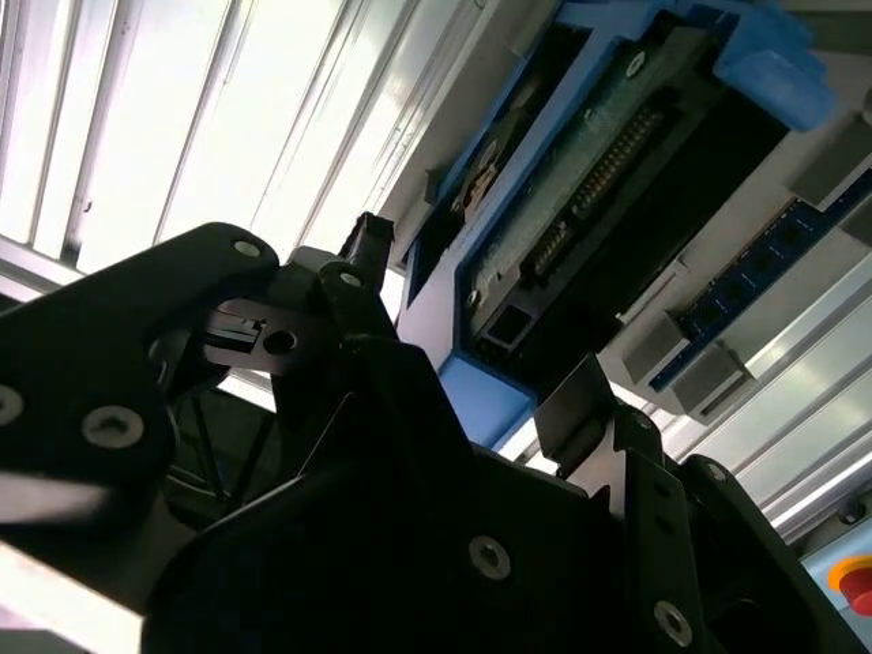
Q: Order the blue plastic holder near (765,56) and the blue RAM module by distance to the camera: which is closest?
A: blue plastic holder
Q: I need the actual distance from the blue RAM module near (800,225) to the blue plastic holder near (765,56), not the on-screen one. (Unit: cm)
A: 18.2
